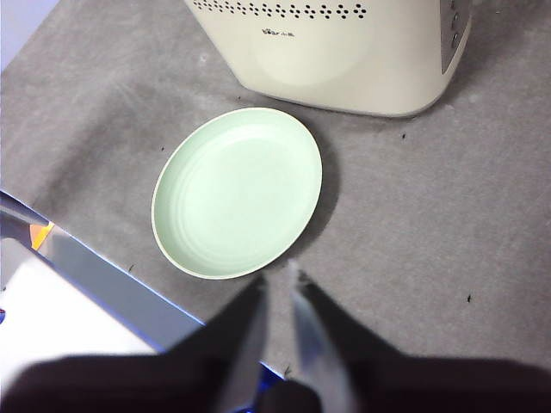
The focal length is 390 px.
I need the 3D location of the toaster in the camera's coordinate frame (x forward, y left, z up). What is it in centimetres?
(31.7, -8.1, 12.0)
